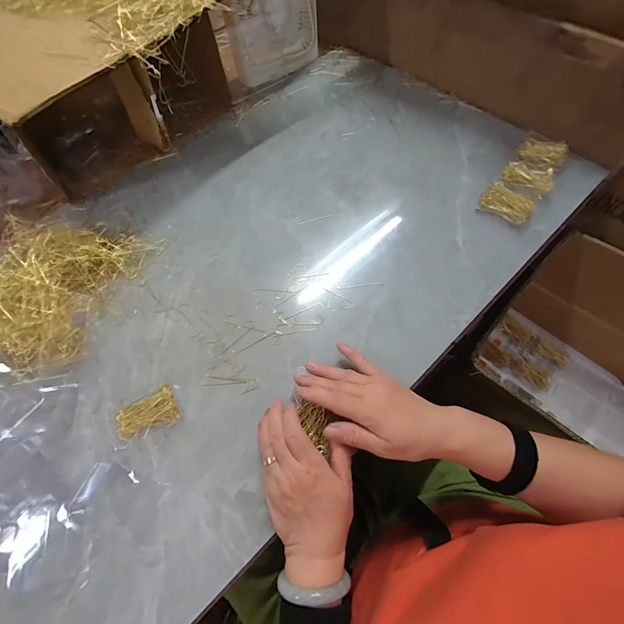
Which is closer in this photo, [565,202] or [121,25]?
[121,25]

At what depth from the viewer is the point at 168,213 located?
0.534 metres

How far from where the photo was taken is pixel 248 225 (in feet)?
1.657

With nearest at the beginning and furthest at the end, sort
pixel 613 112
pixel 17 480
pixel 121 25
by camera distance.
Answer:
1. pixel 17 480
2. pixel 121 25
3. pixel 613 112

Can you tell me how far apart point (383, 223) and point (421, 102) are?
331 mm

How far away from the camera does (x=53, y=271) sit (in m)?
0.434

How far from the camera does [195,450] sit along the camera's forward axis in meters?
0.366

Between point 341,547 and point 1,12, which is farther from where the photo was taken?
point 1,12

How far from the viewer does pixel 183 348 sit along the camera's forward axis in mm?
420

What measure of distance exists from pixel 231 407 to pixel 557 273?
0.685 m

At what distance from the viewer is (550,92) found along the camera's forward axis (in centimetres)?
56.0

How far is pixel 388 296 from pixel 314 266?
0.368 feet

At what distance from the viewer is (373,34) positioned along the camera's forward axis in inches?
27.31

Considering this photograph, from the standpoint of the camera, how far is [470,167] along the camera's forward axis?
554 mm

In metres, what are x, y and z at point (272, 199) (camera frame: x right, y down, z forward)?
(-0.066, -0.186, 0.534)

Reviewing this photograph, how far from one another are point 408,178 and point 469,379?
0.347 metres

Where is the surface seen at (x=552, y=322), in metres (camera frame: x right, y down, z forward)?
(0.560, 0.025, 0.752)

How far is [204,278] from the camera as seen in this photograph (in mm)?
469

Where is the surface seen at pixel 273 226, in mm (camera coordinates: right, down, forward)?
(-60, -131, 498)

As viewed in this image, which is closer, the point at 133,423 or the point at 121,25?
the point at 133,423

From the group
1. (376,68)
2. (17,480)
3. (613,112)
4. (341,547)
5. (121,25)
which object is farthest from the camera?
(376,68)

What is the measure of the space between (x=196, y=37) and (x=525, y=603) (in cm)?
82.9

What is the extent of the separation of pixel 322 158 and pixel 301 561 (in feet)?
1.884
